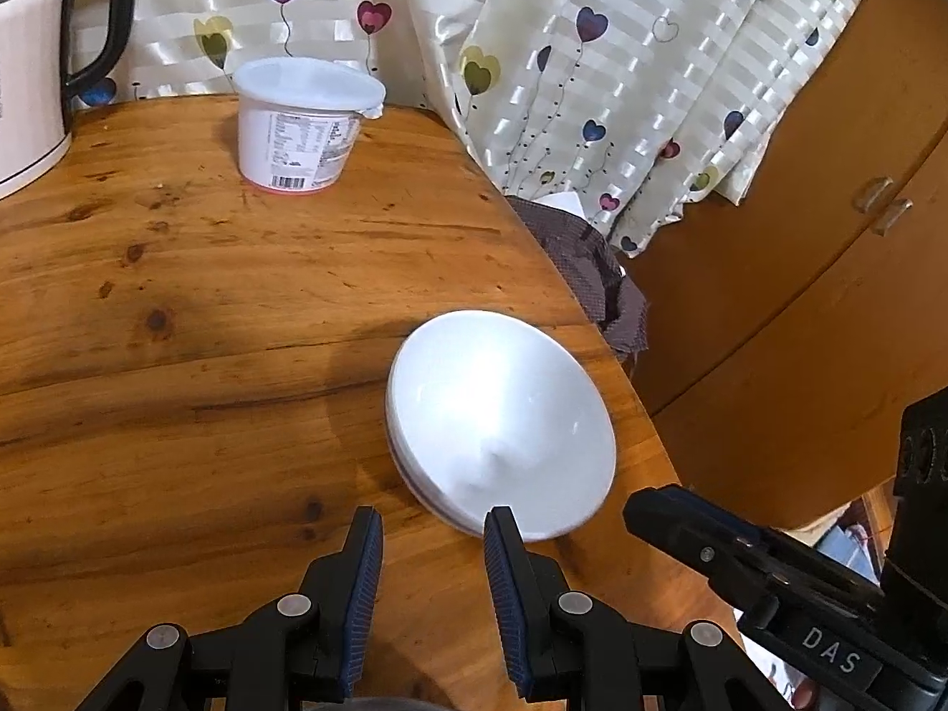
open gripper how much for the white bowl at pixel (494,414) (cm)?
10.9 centimetres

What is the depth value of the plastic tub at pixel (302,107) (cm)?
23.4 centimetres

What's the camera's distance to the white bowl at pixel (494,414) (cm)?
23.2 centimetres

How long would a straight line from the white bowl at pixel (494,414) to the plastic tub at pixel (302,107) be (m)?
0.235 metres

